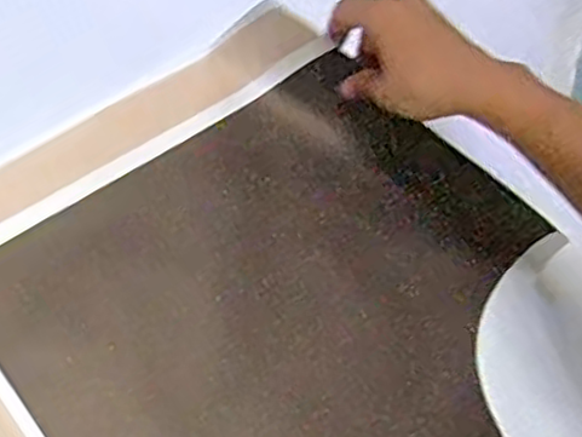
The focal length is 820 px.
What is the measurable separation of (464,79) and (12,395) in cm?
33.2

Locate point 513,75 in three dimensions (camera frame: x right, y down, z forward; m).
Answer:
(0.135, -0.087, 0.492)

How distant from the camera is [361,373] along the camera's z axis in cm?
57.5

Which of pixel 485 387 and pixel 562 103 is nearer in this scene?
pixel 562 103

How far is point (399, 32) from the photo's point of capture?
0.53m

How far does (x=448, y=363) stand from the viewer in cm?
57.3

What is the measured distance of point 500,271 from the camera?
0.60m

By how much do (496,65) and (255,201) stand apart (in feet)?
0.62

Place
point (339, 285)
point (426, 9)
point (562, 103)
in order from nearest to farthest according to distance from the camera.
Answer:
point (562, 103) → point (426, 9) → point (339, 285)

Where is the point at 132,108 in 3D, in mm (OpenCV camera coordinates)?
(-109, -76, 571)

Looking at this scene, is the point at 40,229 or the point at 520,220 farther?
the point at 520,220

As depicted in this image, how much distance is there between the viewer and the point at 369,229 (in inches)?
23.12

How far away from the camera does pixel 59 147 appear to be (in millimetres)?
562

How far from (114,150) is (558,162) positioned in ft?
0.96

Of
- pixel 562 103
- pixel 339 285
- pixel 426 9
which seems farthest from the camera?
pixel 339 285

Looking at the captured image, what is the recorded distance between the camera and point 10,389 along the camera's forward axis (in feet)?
1.64

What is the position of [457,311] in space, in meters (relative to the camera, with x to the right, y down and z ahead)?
(0.119, 0.066, 0.582)

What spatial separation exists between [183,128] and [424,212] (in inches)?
7.16

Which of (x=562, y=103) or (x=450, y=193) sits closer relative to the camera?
(x=562, y=103)

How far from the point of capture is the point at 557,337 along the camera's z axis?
0.60m

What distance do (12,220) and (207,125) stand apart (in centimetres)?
14.3

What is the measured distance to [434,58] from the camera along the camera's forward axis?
1.698 ft

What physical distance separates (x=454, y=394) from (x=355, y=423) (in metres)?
0.07
